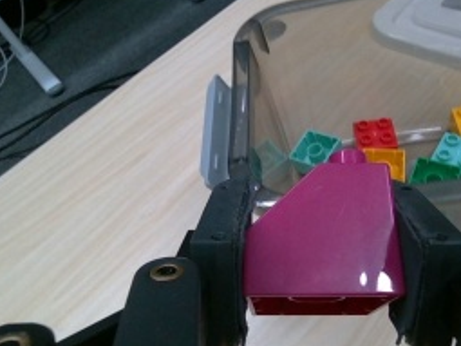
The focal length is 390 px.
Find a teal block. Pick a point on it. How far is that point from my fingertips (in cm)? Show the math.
Where the fingertips would meet: pixel (311, 216), depth ≈ 11.4 cm
Teal block: pixel (317, 147), depth ≈ 31.9 cm
Ahead = object depth - fingertip depth = 31.9 - 11.4 = 20.5 cm
Right of the fingertips ≈ 2.2 cm
Down from the fingertips ≈ -4.2 cm
Straight-line distance = sqrt(ahead^2 + right^2 + down^2) = sqrt(20.5^2 + 2.2^2 + (-4.2)^2) = 21.0 cm
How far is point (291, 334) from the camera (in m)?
0.264
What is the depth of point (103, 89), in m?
1.495
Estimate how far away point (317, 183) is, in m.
0.097
